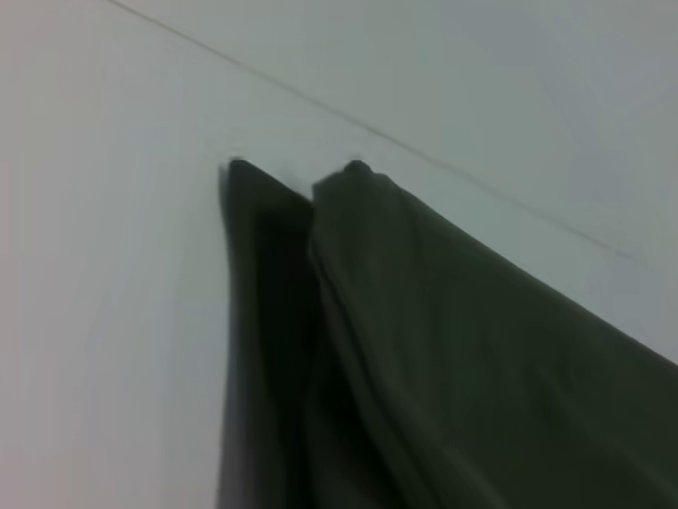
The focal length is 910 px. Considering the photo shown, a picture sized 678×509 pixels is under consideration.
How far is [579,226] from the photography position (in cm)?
46.1

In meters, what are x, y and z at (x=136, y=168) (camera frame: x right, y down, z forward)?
(-0.061, -0.026, 0.274)

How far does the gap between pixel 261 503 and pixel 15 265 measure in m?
0.084

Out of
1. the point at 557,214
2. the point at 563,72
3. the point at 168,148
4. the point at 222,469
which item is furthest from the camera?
the point at 563,72

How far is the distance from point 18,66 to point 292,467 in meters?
0.142

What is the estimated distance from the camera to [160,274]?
0.253 m

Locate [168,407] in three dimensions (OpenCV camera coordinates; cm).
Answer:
(-4.2, 3.8, 22.7)

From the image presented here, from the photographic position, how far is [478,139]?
45.0 cm

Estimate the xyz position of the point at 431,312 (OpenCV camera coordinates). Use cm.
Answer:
(3.2, 2.0, 31.9)

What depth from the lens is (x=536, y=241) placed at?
0.418 meters

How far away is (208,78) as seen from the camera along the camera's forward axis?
0.332 metres

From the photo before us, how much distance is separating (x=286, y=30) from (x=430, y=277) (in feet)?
0.443

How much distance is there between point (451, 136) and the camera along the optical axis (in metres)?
0.432

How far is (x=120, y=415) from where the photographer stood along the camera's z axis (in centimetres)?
21.6

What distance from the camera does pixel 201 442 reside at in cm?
22.6

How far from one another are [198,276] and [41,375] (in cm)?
6.3

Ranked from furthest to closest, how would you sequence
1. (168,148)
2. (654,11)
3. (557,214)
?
(654,11), (557,214), (168,148)

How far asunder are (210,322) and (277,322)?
23mm

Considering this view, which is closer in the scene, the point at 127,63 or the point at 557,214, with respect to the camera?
the point at 127,63

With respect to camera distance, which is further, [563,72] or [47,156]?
[563,72]

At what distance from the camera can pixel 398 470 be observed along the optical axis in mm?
257

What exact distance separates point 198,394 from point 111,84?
0.114 meters
